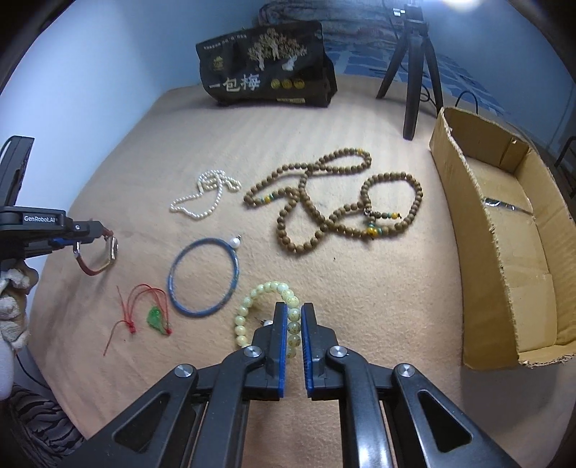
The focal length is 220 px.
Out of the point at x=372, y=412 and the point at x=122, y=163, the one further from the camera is the point at x=122, y=163.
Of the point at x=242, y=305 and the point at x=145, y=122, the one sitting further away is the point at x=145, y=122.
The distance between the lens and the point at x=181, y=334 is 15.8 cm.
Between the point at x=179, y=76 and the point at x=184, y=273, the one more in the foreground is the point at x=184, y=273.
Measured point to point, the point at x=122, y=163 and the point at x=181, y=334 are 37.5 cm apart.
